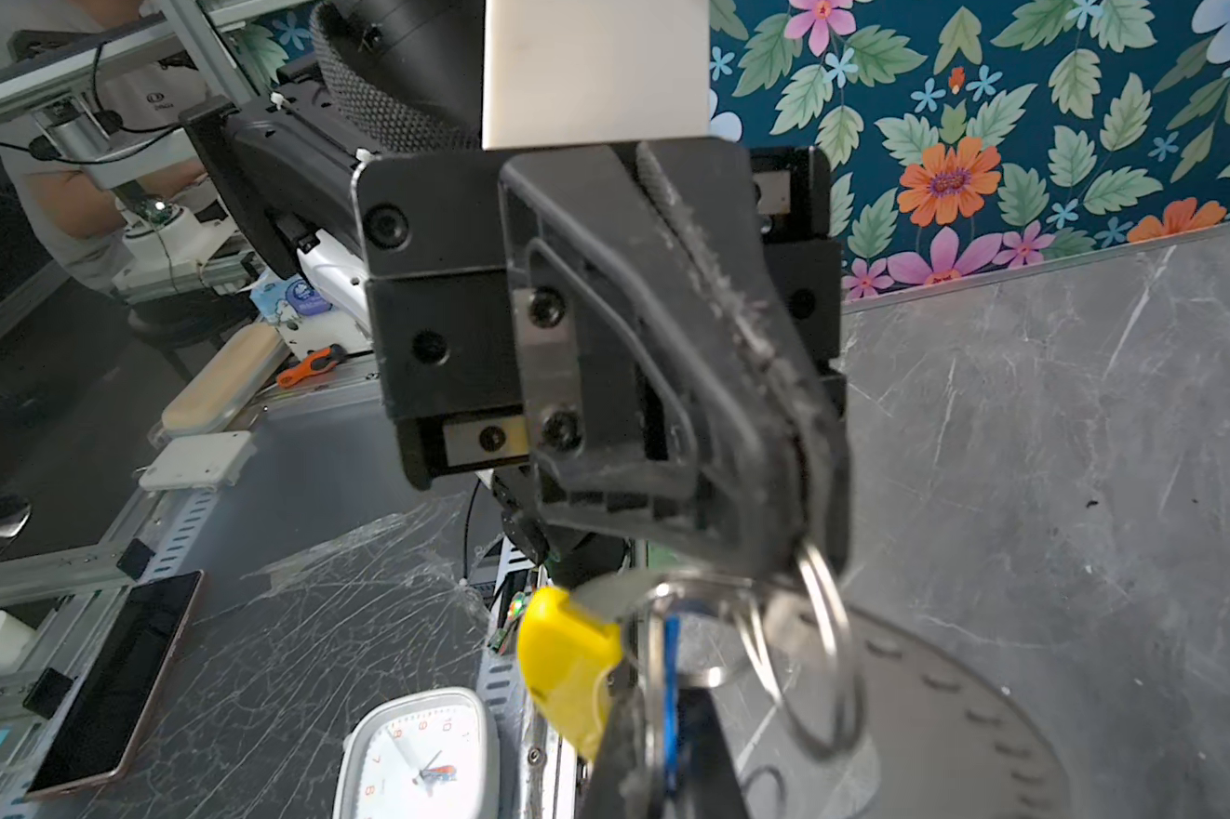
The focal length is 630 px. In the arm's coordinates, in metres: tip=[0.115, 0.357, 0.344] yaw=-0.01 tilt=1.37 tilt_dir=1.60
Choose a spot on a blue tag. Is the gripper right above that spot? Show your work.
Blue tag: pixel (673, 710)
Where the gripper would land: (650, 721)
Error right in the image ~ 0.007 m
Error up in the image ~ -0.007 m
Image right, in the arm's axes = (cos(yaw), sin(yaw)) = (cos(-0.01), sin(-0.01)) = (1.000, -0.010)
Image up, in the arm's axes = (-sin(yaw), cos(yaw)) = (0.010, 1.000)
Move = error right * image right + error up * image up = 0.007 * (1.000, -0.010) + (-0.007) * (0.010, 1.000) = (0.007, -0.007) m
Target = tip + move = (0.115, 0.357) + (0.007, -0.007) = (0.122, 0.350) m
Distance to move = sqrt(0.007**2 + (-0.007)**2) = 0.010 m
Lined up (within 0.02 m)? 0.010 < 0.02, so yes
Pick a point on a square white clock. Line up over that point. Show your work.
Square white clock: pixel (417, 786)
Where the gripper would land: (650, 721)
Error right in the image ~ -0.205 m
Error up in the image ~ 0.105 m (as if seen from straight overhead; perspective puts the point's pixel below the landing spot)
Image right, in the arm's axes = (cos(yaw), sin(yaw)) = (cos(-0.01), sin(-0.01)) = (1.000, -0.010)
Image up, in the arm's axes = (-sin(yaw), cos(yaw)) = (0.010, 1.000)
Move = error right * image right + error up * image up = -0.205 * (1.000, -0.010) + 0.105 * (0.010, 1.000) = (-0.204, 0.107) m
Target = tip + move = (0.115, 0.357) + (-0.204, 0.107) = (-0.089, 0.464) m
Distance to move = sqrt((-0.204)**2 + 0.107**2) = 0.230 m
Lined up to begin with (within 0.02 m)? 0.230 >= 0.02, so no
